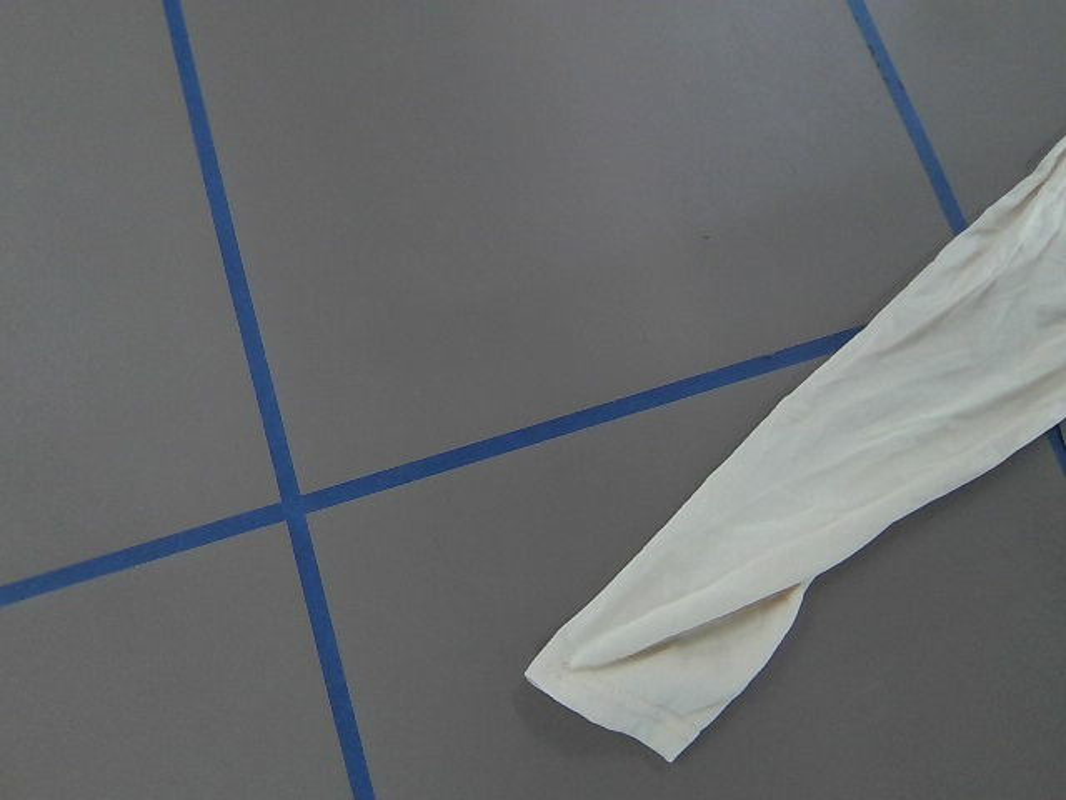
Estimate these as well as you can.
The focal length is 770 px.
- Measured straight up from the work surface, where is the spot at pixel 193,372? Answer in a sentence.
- Measured up from the work surface, the spot at pixel 193,372 is at 0.0 centimeters.
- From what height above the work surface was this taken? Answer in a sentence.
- The lens's height over the work surface is 40.3 centimeters.
